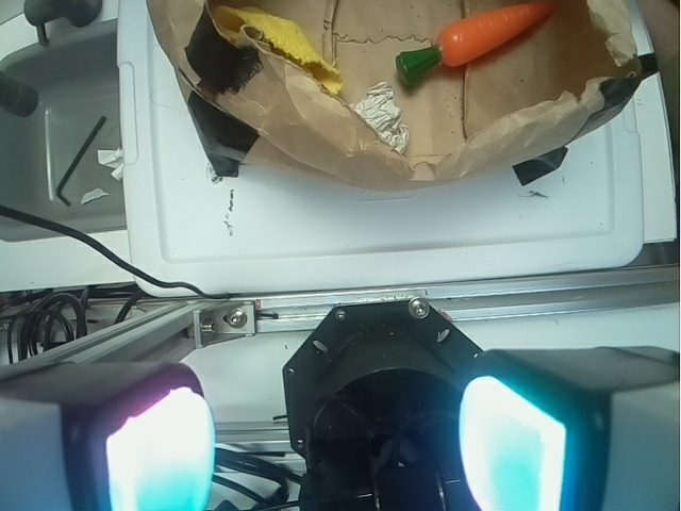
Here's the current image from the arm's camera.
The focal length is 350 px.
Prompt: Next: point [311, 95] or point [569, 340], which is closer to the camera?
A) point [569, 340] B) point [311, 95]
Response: B) point [311, 95]

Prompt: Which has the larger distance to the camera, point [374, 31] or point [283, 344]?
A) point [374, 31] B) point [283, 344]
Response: B) point [283, 344]

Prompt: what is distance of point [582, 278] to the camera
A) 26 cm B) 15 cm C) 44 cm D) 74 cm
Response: A) 26 cm

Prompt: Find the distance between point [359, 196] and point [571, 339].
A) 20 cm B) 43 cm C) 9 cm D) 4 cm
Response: A) 20 cm

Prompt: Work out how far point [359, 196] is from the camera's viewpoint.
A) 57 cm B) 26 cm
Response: B) 26 cm

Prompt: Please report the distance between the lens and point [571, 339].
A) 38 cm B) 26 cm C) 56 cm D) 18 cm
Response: B) 26 cm

